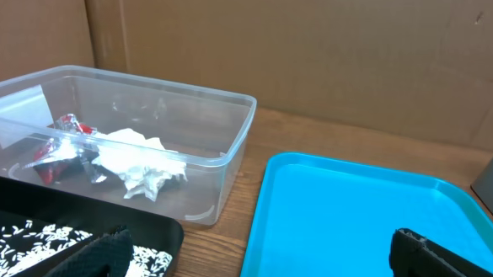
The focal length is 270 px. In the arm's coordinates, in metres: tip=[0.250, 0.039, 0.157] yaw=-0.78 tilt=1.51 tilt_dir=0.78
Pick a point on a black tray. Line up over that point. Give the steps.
Black tray: pixel (48, 205)
Where the gripper would land: below the picture
Error right in the picture ≈ -0.197 m
Error up in the picture ≈ 0.139 m
Picture right, in the arm's axes = (cos(yaw), sin(yaw)) = (cos(-0.78), sin(-0.78)) = (0.711, -0.703)
Picture up, in the arm's axes = (-sin(yaw), cos(yaw)) = (0.703, 0.711)
Move = error right * picture right + error up * picture up = -0.197 * (0.711, -0.703) + 0.139 * (0.703, 0.711) = (-0.042, 0.237) m
Goal = tip + move = (0.250, 0.039) + (-0.042, 0.237) = (0.208, 0.276) m
Length of the move = sqrt((-0.042)^2 + 0.237^2) = 0.241 m
Lined up before the move (within 0.02 m)? 0.241 >= 0.02, so no
